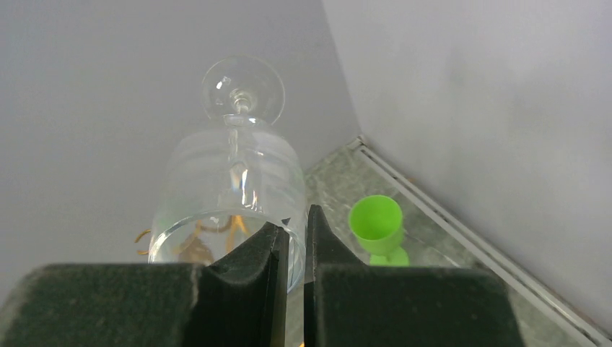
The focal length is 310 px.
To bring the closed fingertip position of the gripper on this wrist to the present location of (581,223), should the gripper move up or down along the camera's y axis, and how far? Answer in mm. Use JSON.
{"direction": "down", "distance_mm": 47}

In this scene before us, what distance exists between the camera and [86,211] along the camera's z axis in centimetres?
61.9

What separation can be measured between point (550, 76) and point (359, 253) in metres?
0.448

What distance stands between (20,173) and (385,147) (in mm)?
731

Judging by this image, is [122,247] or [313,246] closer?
[313,246]

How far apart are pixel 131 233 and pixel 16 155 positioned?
26.1 cm

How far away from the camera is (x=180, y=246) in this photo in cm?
12.4

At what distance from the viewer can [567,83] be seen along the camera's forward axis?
0.298 m

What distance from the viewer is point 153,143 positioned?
2.008 ft

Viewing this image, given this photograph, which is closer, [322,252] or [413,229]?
[322,252]

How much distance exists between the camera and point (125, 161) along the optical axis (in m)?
0.604

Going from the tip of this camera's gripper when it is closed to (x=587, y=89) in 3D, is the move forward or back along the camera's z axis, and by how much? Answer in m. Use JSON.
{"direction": "forward", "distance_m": 0.137}

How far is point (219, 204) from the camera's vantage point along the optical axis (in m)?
0.120

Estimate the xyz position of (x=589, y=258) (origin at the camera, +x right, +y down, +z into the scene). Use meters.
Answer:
(0.375, 0.116, 0.418)

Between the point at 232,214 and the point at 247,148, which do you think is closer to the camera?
the point at 232,214

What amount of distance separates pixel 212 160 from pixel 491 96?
0.378 m

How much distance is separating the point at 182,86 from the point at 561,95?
56.5 centimetres

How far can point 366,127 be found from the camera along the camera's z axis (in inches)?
32.22

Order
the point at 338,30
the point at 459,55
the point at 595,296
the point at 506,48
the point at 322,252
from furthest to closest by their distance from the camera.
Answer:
1. the point at 338,30
2. the point at 595,296
3. the point at 459,55
4. the point at 506,48
5. the point at 322,252

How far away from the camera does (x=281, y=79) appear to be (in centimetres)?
66.3

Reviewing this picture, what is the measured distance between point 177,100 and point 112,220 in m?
0.297

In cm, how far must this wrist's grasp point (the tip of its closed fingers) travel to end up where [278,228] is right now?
3.9

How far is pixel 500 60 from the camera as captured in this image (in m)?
0.346

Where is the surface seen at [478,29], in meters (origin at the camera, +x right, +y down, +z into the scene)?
(0.185, -0.159, 0.346)

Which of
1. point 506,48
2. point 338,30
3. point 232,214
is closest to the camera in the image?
point 232,214

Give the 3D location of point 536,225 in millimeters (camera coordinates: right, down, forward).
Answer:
(339, 81, 467)

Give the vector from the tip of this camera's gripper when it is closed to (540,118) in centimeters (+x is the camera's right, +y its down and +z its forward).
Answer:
(26.2, -7.8, 19.9)
